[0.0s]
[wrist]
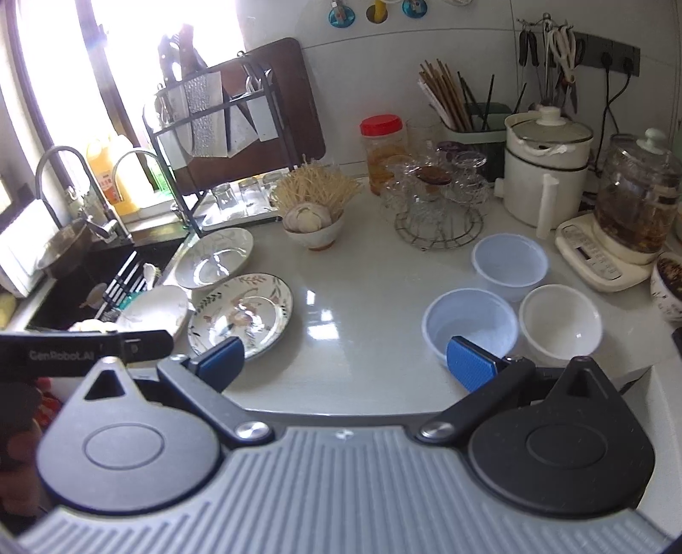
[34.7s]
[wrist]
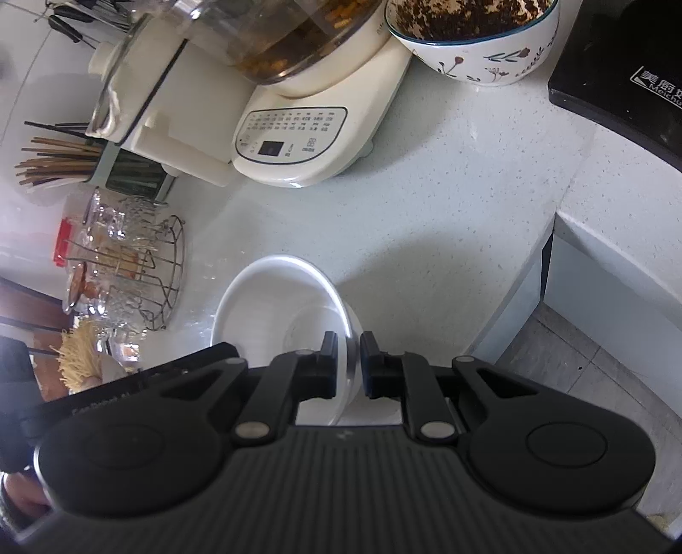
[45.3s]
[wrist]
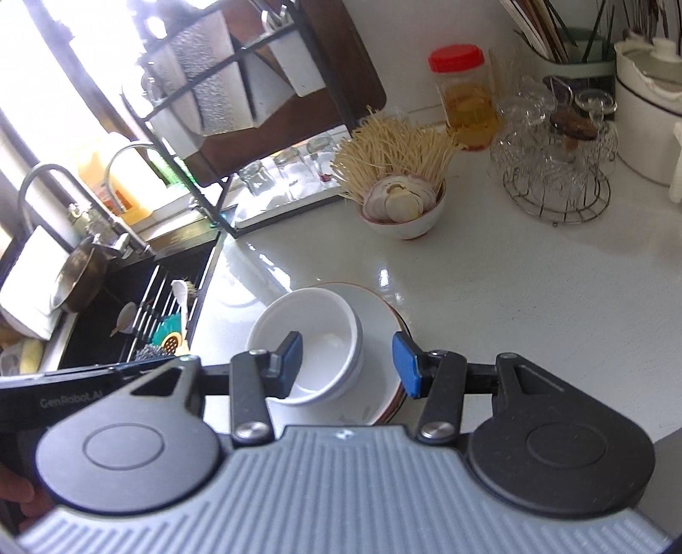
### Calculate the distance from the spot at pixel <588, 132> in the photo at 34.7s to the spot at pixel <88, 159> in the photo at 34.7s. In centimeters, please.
~59.4 centimeters.

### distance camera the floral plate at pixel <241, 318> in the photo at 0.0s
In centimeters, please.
~49.1 centimeters.

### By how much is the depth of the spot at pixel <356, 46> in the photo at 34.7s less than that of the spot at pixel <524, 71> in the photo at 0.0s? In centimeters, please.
32.2 centimeters.

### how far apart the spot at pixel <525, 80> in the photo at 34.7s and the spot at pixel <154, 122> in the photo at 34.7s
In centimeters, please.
~31.8 centimeters.

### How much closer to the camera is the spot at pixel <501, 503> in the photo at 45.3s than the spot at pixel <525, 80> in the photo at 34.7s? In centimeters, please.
13.3 centimeters.

